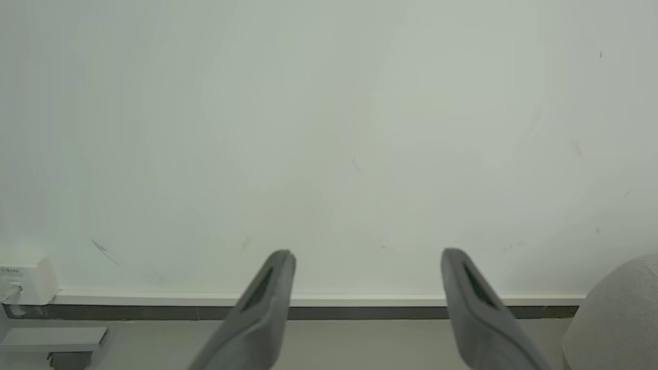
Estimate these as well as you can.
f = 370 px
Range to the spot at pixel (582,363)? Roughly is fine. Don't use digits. Twenty-one inches.
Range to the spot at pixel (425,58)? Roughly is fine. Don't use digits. Twenty-four inches.
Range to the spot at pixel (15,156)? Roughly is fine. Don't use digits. Twenty-five inches.
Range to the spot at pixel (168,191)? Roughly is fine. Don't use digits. Twenty-seven inches.
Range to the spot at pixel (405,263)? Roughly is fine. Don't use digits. Thirty inches.
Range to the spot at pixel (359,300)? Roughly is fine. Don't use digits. Thirty-one inches.
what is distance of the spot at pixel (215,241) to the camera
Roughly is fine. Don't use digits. Twenty-eight inches.
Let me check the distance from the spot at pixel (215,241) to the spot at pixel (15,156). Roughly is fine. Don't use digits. Fourteen inches.
